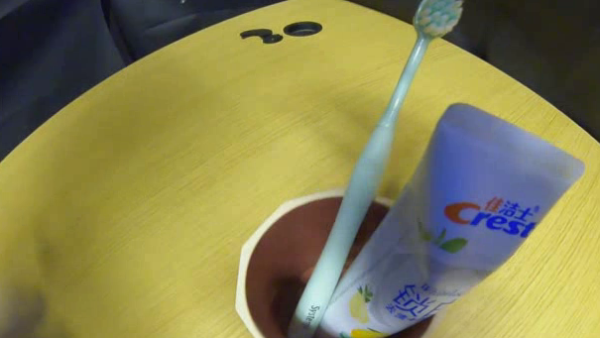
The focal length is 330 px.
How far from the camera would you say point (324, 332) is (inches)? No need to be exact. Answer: 4 in
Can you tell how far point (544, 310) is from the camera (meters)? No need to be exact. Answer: 0.16 m
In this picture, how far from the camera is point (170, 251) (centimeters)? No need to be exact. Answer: 24 cm
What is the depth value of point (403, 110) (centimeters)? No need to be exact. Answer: 31 cm
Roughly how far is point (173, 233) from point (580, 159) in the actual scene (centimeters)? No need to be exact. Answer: 42 cm
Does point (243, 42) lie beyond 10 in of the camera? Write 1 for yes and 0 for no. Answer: 1
